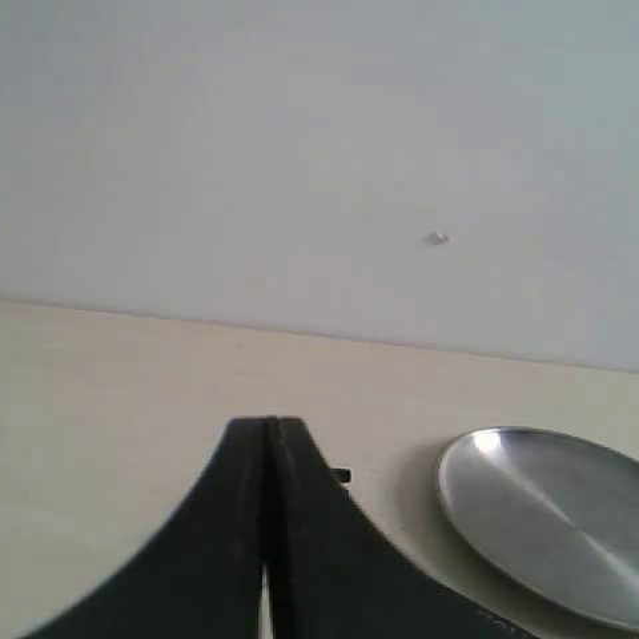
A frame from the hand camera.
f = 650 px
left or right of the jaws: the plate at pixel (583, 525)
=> Right, that's it.
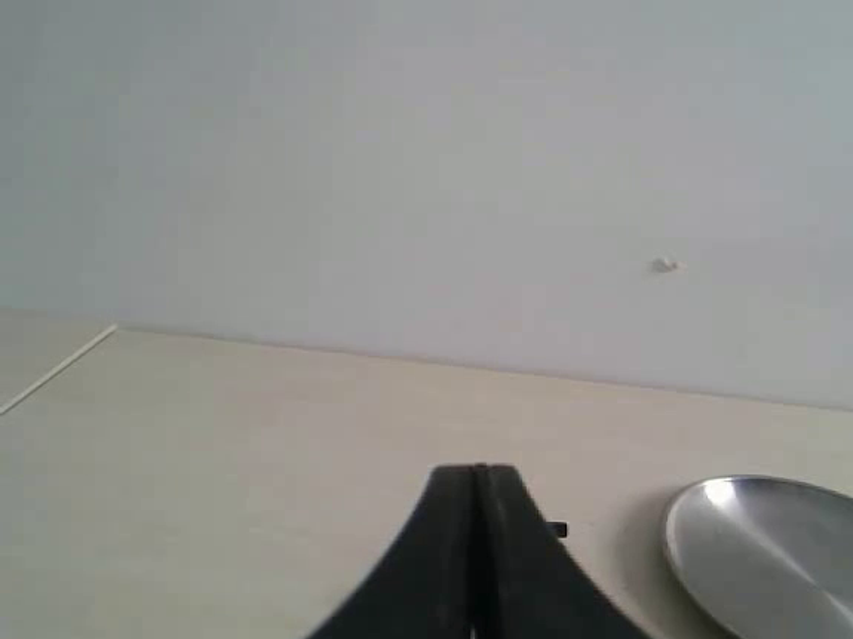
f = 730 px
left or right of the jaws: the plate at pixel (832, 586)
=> Right, that's it.
